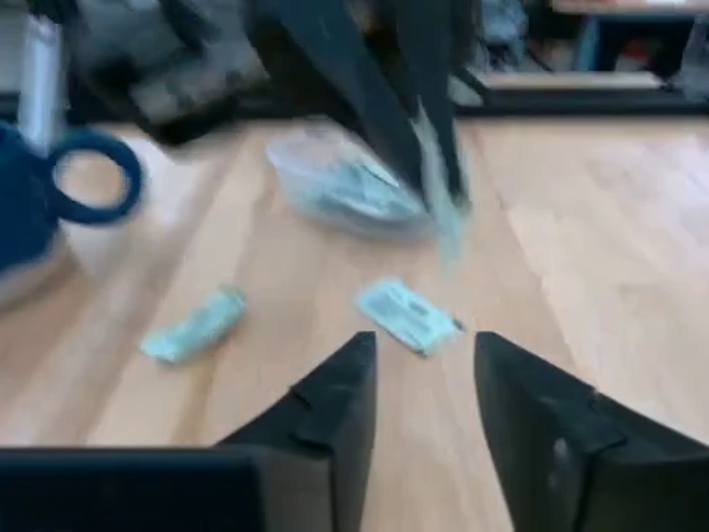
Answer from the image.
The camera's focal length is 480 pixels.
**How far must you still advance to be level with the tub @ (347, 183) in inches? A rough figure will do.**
10

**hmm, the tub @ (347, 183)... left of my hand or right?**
left

